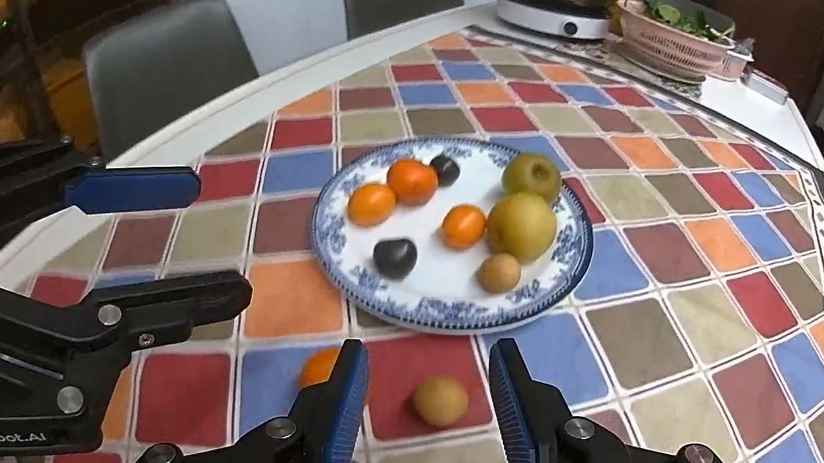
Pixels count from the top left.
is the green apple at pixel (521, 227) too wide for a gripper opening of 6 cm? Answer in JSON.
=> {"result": false}
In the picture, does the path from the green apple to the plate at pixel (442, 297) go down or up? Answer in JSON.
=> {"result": "down"}
